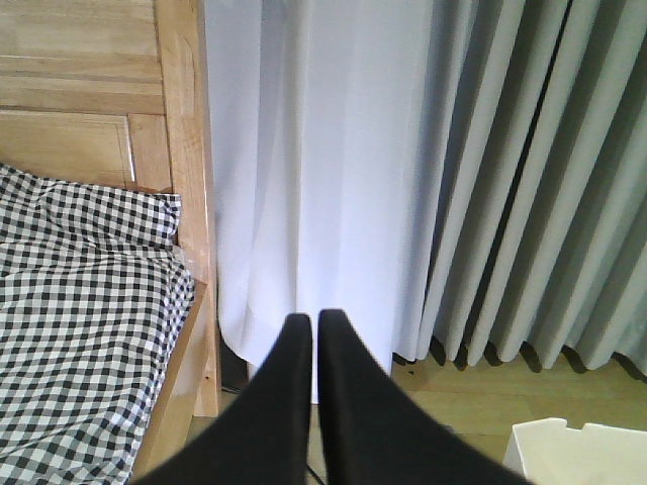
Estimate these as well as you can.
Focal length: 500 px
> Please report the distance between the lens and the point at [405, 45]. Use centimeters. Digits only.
90.6
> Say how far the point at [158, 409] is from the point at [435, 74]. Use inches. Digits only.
31.2
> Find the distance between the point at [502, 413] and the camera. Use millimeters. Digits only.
1294
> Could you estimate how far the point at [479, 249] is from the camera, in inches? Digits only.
48.0
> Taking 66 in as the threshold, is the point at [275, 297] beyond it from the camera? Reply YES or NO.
NO
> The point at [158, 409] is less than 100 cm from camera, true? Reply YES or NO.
YES
